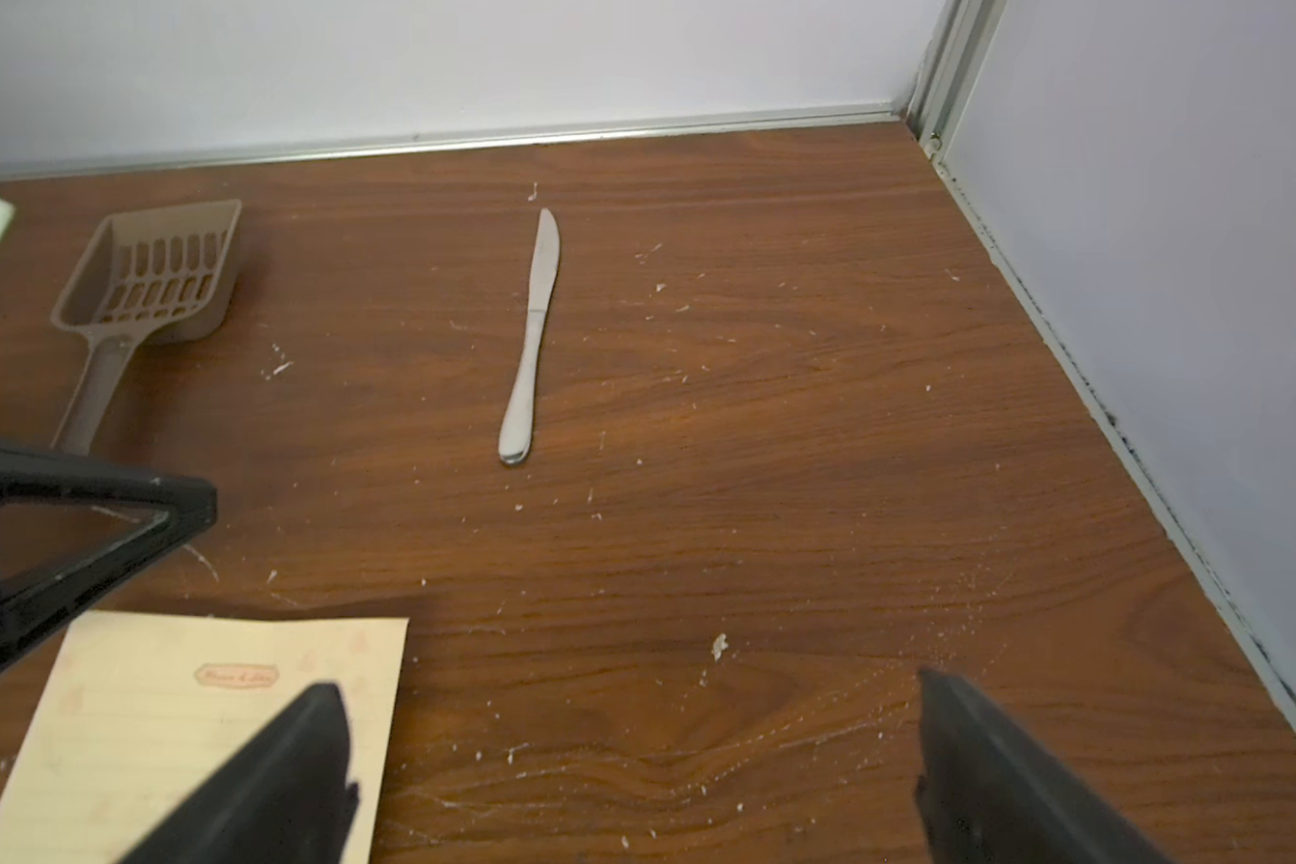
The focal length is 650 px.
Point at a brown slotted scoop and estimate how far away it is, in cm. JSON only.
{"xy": [153, 275], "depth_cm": 43.6}
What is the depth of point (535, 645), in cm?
30.2
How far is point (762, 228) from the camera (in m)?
0.514
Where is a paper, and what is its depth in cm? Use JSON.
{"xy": [160, 693], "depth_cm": 28.3}
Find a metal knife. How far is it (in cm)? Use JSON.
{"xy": [514, 435], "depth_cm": 37.2}
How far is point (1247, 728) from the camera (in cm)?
28.7
